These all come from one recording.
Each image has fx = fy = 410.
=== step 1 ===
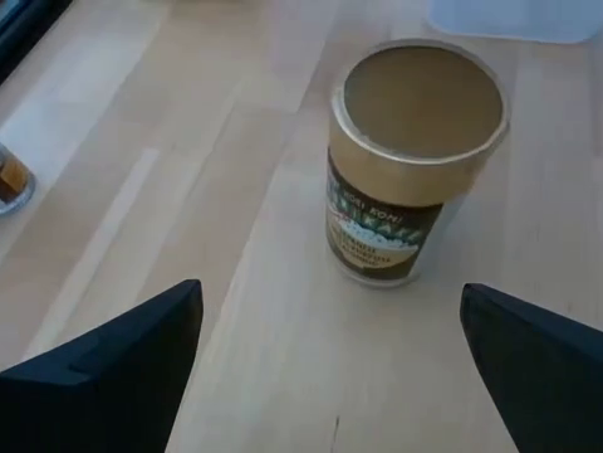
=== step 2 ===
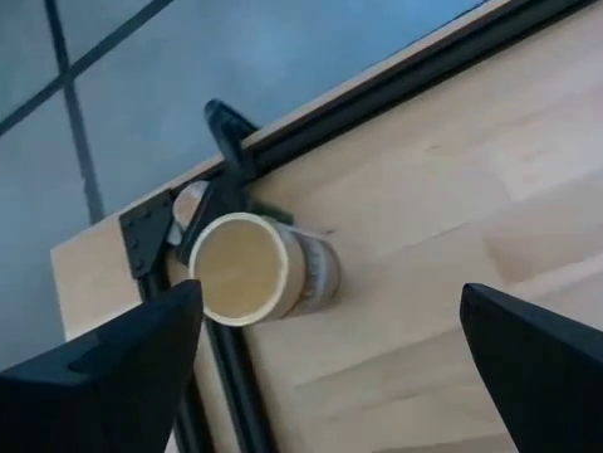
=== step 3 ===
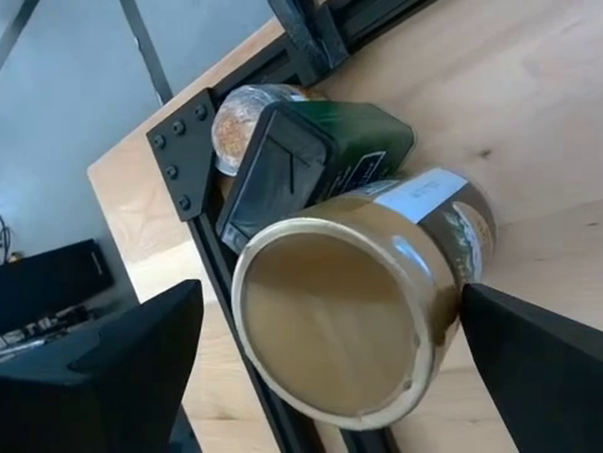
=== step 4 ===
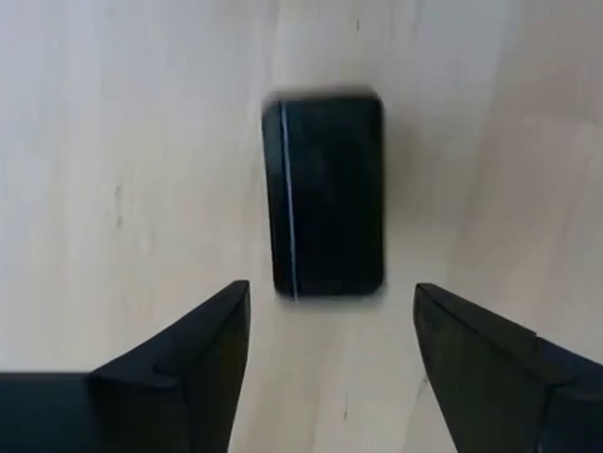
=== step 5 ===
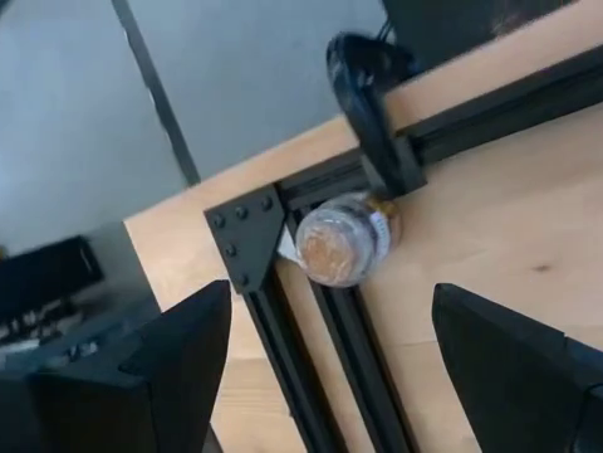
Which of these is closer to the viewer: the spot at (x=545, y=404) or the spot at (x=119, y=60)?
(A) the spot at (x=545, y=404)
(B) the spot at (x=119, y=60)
A
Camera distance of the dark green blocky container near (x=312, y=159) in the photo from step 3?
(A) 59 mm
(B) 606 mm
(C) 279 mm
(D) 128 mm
D
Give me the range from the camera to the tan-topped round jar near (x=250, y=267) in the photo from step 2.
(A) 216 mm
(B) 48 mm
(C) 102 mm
A
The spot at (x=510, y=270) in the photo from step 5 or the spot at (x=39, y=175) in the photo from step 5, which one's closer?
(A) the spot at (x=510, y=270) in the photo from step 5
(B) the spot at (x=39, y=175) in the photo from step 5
A
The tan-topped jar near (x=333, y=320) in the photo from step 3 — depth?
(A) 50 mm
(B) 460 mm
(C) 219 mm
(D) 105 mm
D
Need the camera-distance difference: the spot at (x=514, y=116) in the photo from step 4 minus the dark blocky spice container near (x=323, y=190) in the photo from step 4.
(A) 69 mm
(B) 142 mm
A
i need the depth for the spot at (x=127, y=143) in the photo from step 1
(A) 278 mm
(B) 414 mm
A
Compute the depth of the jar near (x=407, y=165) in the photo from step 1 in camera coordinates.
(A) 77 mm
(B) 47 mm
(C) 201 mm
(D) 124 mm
D
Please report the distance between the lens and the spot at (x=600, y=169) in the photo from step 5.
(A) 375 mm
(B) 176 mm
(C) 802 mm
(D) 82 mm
B
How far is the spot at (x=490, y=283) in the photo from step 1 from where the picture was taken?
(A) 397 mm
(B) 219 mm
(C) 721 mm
B
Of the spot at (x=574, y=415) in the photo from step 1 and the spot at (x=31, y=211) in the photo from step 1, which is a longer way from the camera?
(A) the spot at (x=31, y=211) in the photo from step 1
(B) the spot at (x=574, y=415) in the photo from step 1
A
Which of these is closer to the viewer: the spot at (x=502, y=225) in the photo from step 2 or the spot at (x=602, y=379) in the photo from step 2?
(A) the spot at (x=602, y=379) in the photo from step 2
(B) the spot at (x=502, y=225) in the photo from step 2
A
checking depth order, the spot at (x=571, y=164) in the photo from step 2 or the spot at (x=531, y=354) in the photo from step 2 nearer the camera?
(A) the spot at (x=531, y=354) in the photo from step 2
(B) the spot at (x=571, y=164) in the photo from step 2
A
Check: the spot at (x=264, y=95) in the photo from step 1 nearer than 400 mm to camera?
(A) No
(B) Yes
B
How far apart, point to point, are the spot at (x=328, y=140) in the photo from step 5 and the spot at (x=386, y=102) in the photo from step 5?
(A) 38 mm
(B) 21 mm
A
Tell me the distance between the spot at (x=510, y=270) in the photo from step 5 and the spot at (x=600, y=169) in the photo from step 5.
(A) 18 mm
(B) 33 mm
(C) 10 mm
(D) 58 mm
D
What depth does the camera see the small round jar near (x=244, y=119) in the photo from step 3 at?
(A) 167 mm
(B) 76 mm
A
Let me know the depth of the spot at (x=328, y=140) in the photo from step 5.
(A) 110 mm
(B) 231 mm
B
